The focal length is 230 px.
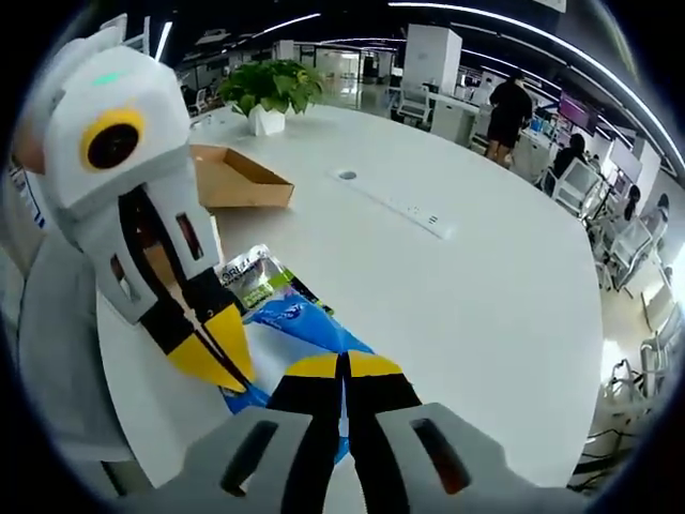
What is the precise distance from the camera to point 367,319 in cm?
25.3

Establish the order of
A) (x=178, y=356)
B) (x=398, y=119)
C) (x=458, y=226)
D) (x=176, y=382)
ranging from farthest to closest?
(x=398, y=119), (x=458, y=226), (x=176, y=382), (x=178, y=356)

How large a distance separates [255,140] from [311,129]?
21.6 cm

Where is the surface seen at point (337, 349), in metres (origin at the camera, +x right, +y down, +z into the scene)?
(-0.003, 0.057, 0.126)

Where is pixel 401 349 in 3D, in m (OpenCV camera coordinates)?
(0.065, 0.106, 0.227)

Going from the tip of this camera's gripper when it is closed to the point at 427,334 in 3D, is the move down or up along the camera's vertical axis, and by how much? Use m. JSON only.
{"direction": "down", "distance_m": 0.040}

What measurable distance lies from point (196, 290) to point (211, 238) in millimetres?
28

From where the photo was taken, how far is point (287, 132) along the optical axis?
0.72 metres

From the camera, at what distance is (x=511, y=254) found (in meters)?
0.34

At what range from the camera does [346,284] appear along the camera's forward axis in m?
0.29

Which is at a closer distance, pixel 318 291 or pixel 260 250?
pixel 318 291

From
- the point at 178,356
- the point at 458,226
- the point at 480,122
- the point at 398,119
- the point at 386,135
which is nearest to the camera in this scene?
the point at 178,356

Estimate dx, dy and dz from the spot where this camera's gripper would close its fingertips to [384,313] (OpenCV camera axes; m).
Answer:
(0.039, 0.016, 0.131)

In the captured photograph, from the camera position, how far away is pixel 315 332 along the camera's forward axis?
0.14 m

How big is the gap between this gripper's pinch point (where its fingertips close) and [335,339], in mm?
16

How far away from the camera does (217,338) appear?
3.80 inches

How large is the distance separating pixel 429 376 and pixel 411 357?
31mm

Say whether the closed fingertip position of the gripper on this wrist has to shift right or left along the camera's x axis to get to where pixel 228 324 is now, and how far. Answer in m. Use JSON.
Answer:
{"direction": "left", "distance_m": 0.070}

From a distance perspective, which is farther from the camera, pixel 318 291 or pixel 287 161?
pixel 287 161

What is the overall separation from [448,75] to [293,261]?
576.0cm

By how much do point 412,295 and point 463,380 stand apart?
0.423 feet

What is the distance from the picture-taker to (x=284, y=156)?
0.56 meters

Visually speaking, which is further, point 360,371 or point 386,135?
point 386,135

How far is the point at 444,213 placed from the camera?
405 mm

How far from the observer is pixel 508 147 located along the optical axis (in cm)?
179.1

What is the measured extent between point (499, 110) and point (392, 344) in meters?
2.68

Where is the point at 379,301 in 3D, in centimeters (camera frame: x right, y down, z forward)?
(4.5, 5.9, 27.0)
